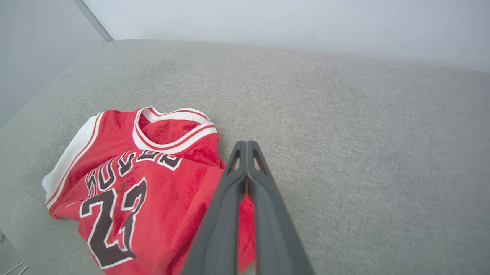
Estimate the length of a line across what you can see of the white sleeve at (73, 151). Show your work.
True size ~ 14.1 cm
Opposite edges: (46, 194), (98, 113)
Size in pixels = sqrt((98 - 46)**2 + (194 - 113)**2) = 96 px
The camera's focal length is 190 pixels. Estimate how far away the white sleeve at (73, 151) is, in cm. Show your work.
Distance = focal length * true size / size in pixels = 190 * 14.1 / 96 = 27.9 cm
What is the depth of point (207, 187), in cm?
16.1
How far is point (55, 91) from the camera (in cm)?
44.8
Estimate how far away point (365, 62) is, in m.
0.301
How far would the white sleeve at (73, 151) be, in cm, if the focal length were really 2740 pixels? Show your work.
Distance = focal length * true size / size in pixels = 2740 * 14.1 / 96 = 402.4 cm
